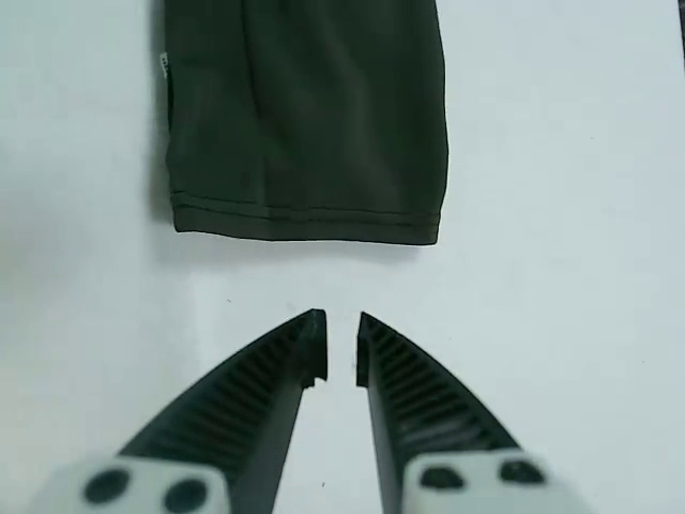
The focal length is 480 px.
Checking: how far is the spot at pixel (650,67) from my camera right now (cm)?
35.8 centimetres
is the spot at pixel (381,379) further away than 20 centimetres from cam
no
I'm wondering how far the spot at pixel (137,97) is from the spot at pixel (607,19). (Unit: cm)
32.2 centimetres
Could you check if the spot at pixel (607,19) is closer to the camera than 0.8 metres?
yes
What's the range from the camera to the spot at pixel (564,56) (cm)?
33.1 centimetres
